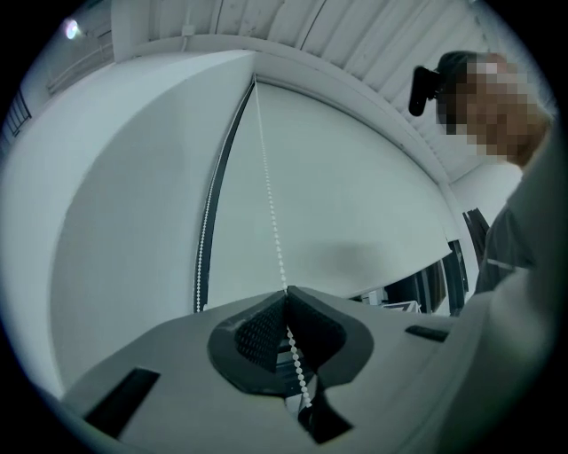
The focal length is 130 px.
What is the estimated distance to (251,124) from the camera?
39.6cm

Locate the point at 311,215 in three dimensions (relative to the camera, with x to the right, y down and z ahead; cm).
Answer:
(6.8, -2.2, 31.7)

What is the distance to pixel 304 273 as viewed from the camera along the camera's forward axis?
0.256 m

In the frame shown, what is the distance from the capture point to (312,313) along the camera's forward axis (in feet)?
0.233

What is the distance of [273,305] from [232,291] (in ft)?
0.518

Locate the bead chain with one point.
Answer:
[270,196]

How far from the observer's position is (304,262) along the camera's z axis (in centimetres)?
26.5

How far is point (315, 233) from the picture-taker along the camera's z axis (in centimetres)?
30.0

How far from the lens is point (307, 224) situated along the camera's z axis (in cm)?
30.3

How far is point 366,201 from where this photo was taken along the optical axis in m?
0.422

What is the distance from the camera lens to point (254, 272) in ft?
0.746

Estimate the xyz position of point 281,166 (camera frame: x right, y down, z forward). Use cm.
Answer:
(-0.6, -16.4, 35.2)

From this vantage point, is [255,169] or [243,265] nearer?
[243,265]

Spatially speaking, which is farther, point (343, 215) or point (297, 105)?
point (297, 105)

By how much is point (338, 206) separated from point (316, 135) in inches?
14.20

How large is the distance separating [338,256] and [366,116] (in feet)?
4.488

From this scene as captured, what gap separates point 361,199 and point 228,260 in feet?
1.451

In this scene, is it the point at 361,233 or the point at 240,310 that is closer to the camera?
the point at 240,310
